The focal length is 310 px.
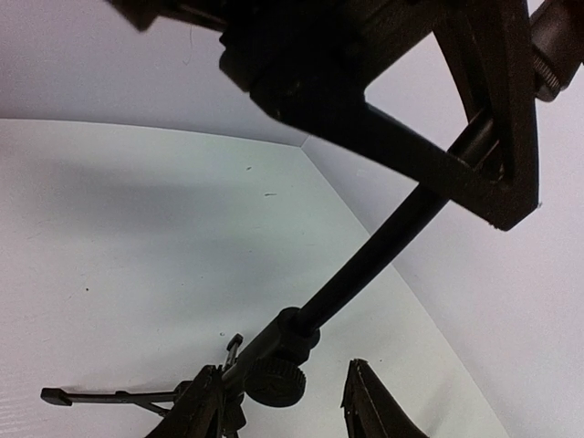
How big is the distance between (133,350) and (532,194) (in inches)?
10.77

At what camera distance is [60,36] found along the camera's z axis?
0.899ft

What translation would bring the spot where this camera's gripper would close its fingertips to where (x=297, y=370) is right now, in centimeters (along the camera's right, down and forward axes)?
(0.5, 0.3, 1.2)

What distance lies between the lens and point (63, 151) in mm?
319

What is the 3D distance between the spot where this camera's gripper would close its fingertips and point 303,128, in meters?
0.078

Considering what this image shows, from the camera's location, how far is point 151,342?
0.238 meters

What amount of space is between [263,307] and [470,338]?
0.400m

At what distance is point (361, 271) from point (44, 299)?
254mm

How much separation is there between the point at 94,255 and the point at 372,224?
49.8 centimetres

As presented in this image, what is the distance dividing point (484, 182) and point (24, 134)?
1.501 ft

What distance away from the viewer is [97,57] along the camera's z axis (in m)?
0.326

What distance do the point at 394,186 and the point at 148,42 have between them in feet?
1.588

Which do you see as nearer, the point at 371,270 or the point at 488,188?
the point at 488,188

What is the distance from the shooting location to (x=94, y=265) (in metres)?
0.253

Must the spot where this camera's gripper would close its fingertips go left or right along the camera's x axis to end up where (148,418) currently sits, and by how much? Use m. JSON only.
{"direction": "left", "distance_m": 0.104}

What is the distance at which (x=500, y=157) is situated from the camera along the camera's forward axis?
0.242 feet

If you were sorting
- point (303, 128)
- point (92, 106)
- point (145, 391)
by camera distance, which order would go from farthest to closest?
point (92, 106) > point (145, 391) > point (303, 128)

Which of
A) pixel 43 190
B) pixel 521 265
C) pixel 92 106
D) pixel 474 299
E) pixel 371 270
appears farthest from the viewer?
pixel 474 299

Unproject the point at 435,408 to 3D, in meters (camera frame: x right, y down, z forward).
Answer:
(0.207, 0.260, 0.344)

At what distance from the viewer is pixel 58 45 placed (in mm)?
281

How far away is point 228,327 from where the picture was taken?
0.957ft

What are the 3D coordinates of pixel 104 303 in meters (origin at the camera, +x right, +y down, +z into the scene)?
(-0.158, 0.073, 0.236)

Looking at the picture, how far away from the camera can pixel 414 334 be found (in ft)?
1.436

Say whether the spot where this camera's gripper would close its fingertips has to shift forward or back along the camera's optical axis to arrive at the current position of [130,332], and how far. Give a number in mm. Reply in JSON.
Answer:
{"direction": "forward", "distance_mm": 139}

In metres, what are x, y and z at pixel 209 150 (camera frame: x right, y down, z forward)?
(-0.124, -0.113, 0.494)

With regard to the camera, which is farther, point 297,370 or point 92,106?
point 92,106

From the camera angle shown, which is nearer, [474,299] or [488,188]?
[488,188]
